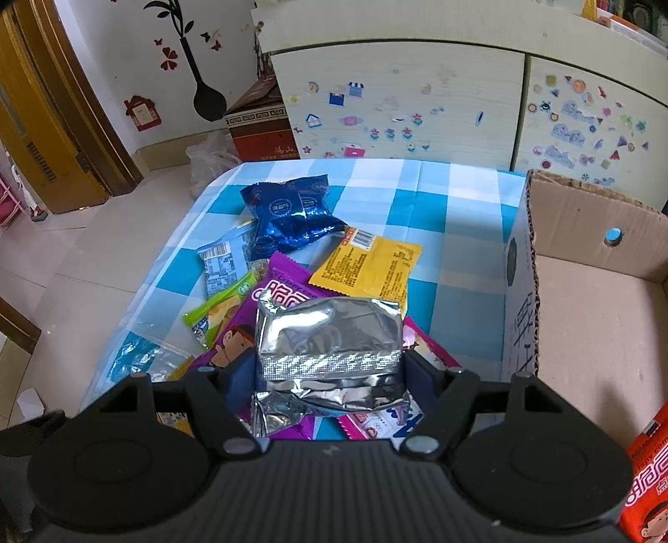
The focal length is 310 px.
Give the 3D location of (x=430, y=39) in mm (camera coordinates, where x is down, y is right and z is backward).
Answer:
(-224, 92, -213)

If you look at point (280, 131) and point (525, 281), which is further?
point (280, 131)

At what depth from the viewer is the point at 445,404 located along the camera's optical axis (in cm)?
7.2

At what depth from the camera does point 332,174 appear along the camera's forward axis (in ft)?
1.113

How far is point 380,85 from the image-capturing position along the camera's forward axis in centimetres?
26.9

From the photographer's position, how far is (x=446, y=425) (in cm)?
6.2

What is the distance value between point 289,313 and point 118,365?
0.227m

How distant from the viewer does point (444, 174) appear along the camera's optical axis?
1.012 ft

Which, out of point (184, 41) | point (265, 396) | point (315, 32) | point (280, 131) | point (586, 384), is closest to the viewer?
point (265, 396)

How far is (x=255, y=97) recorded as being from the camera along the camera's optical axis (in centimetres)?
50.9

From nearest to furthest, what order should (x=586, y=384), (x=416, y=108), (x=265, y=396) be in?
(x=265, y=396) < (x=586, y=384) < (x=416, y=108)

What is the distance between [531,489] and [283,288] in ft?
0.586

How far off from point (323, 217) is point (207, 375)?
0.186 m

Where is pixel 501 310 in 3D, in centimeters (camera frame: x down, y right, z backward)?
(2.2, 12.7, -20.7)

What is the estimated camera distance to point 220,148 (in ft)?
2.314

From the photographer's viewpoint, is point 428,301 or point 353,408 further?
point 428,301

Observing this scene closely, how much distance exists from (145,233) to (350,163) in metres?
0.775

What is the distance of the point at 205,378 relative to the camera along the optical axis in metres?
0.087

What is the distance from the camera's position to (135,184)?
104.6 cm

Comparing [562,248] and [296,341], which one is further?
[562,248]

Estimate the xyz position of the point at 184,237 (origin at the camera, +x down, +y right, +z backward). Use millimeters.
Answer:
(-50, -169, -331)

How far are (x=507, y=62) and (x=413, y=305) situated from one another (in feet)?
0.814

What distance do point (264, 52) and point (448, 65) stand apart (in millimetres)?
188
